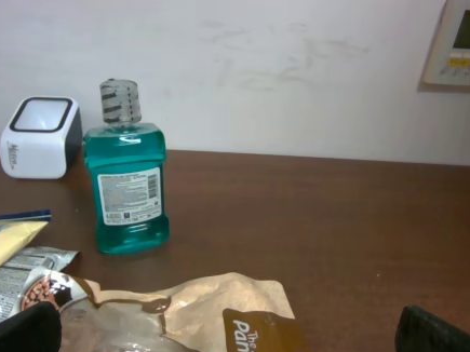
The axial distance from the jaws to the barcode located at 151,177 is 10 inches.
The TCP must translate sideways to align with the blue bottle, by 4 inches to the left.
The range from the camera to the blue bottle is 13 inches.
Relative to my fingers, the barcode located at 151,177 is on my left.
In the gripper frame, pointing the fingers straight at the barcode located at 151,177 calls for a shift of 3 inches to the left and 2 inches down.
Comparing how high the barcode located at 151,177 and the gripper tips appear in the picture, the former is higher.
